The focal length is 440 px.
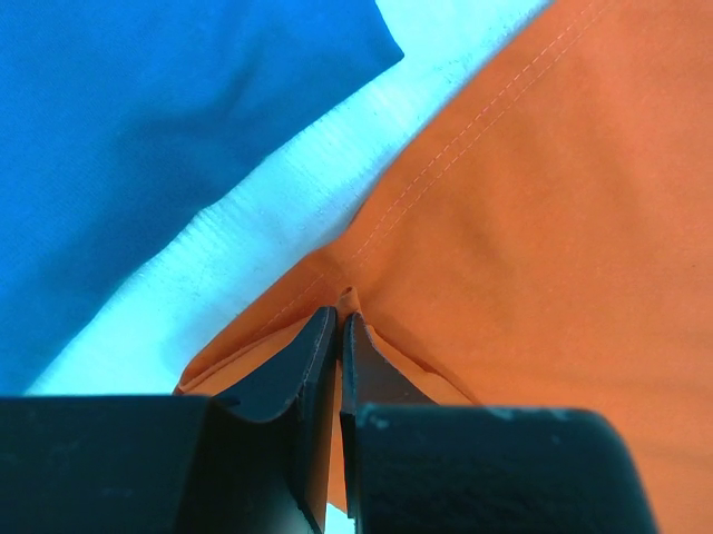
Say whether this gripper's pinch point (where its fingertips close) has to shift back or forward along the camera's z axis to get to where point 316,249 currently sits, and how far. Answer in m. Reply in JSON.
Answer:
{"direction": "forward", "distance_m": 0.022}

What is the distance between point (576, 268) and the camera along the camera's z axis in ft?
0.638

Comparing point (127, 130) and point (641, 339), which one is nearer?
point (127, 130)

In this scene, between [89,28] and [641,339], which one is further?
[641,339]

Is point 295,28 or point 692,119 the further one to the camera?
point 692,119

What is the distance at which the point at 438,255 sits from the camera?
181mm

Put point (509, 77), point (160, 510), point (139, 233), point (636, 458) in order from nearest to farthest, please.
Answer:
1. point (160, 510)
2. point (139, 233)
3. point (509, 77)
4. point (636, 458)

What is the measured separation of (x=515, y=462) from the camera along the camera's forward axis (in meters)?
0.030

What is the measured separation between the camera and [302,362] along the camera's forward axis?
96 millimetres

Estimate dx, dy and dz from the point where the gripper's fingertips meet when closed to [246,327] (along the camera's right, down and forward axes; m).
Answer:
(-0.038, 0.005, 0.028)

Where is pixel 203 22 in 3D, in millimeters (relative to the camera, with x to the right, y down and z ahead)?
(-40, -65, 114)

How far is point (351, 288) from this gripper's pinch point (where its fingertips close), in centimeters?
3.0

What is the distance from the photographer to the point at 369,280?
179 mm

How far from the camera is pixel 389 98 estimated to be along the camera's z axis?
0.157 metres

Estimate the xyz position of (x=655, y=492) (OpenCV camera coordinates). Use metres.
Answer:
(0.182, 0.133, 0.261)

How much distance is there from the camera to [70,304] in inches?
5.36

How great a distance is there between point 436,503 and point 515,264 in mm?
173

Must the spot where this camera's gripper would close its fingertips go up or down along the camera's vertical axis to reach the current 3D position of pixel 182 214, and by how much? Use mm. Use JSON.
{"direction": "up", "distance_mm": 36}

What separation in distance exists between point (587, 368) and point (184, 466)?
0.227 metres

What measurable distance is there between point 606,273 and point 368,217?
0.377 ft

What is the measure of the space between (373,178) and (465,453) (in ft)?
0.470

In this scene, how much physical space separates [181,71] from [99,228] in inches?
1.94

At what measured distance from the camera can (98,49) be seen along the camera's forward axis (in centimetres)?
10.8

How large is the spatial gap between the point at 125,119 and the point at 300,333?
72 mm

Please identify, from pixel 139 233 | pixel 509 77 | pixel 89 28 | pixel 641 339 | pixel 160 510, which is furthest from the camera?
pixel 641 339

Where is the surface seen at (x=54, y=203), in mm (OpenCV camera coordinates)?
(-80, -18, 115)

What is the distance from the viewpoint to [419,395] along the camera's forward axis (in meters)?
0.078
